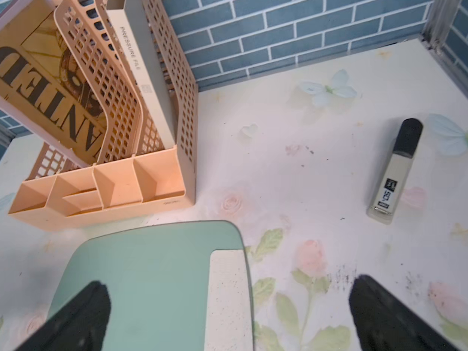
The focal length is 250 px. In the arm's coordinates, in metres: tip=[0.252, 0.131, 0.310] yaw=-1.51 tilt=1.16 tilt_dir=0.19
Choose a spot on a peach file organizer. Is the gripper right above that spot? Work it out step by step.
Peach file organizer: pixel (140, 178)
Where the gripper would land: (285, 338)
Gap right in the picture ≈ -0.221 m
Gap up in the picture ≈ 0.217 m
Picture right, in the arm's axes = (cos(yaw), sin(yaw)) = (cos(-1.51), sin(-1.51)) = (0.061, -0.998)
Picture up, in the arm's axes = (-sin(yaw), cos(yaw)) = (0.998, 0.061)
Move = gap right × picture right + gap up × picture up = -0.221 × (0.061, -0.998) + 0.217 × (0.998, 0.061) = (0.203, 0.234) m
Target = tip + move = (0.252, 0.131) + (0.203, 0.234) = (0.455, 0.365) m
Distance to move = √(0.203² + 0.234²) = 0.310 m
Lined up (within 0.02 m)? 0.310 ≥ 0.02, so no
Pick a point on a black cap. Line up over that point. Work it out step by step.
Black cap: pixel (410, 130)
Where the gripper would land: (285, 338)
Gap right in the picture ≈ 0.225 m
Gap up in the picture ≈ 0.238 m
Picture right, in the arm's axes = (cos(yaw), sin(yaw)) = (cos(-1.51), sin(-1.51)) = (0.061, -0.998)
Picture up, in the arm's axes = (-sin(yaw), cos(yaw)) = (0.998, 0.061)
Move = gap right × picture right + gap up × picture up = 0.225 × (0.061, -0.998) + 0.238 × (0.998, 0.061) = (0.251, -0.210) m
Target = tip + move = (0.252, 0.131) + (0.251, -0.210) = (0.503, -0.079) m
Distance to move = √(0.251² + (-0.210)²) = 0.327 m
Already lined up (within 0.02 m)? 0.327 ≥ 0.02, so no
